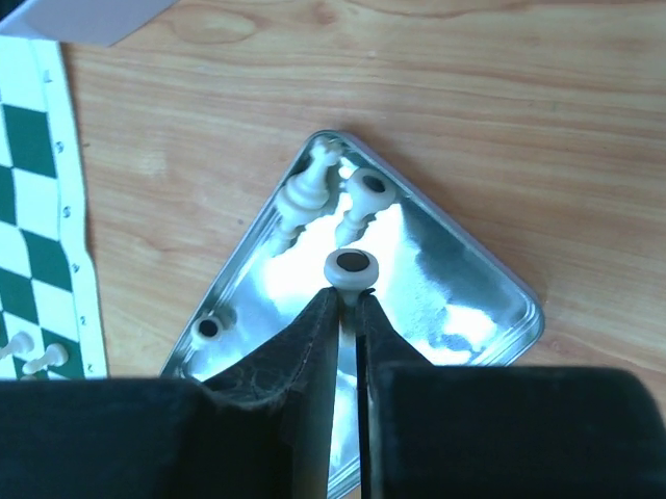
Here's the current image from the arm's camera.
Distance of the surface at (105, 341) relative to the surface at (642, 132), in centimetres?
Around 31cm
Distance of the surface at (519, 260) relative to the surface at (295, 373), in centimetres?
Around 12cm
Distance of the surface at (182, 138) relative to the surface at (504, 356), in centimetres?
Around 18cm
Where along the depth axis is the surface at (642, 132), counting from the camera, in centimetres?
Around 14cm
Check which of the surface at (295, 373) and the surface at (504, 356) is farther from the camera.
The surface at (504, 356)
Say the depth of the surface at (519, 260). Measure in centimetres.
Around 17cm
What is the distance between the camera and the surface at (182, 138), in centimetres?
Around 22cm
